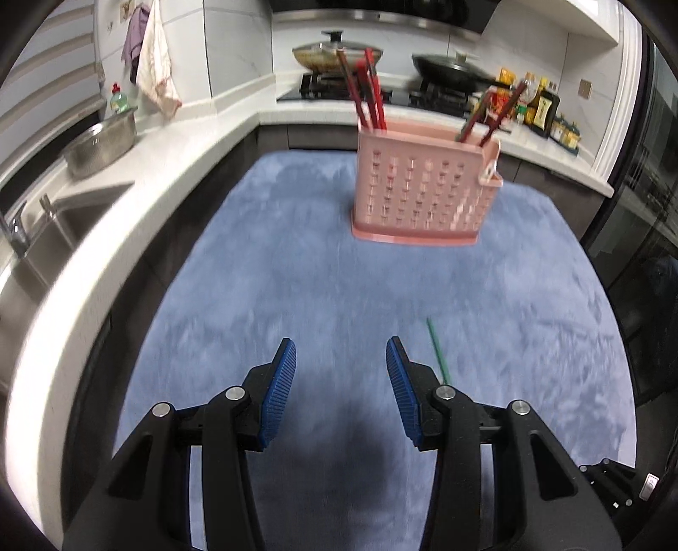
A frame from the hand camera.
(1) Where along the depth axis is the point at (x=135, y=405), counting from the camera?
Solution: It's 186 millimetres away.
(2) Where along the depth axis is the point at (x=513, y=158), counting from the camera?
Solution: It's 615 millimetres away.
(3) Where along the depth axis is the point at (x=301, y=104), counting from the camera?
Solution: It's 621 millimetres away.
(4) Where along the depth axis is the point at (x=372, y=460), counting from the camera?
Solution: It's 178 millimetres away.
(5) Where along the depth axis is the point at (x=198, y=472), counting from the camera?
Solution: It's 157 millimetres away.
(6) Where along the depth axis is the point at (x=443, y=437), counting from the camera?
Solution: It's 61 millimetres away.
